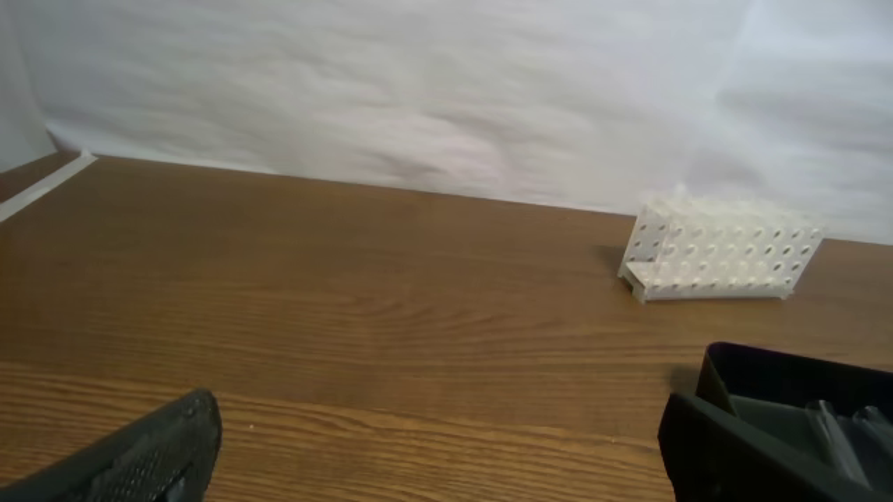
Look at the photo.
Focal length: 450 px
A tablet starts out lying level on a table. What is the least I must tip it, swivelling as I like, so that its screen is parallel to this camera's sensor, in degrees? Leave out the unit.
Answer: 60
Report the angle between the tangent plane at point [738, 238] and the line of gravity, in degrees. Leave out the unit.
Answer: 3
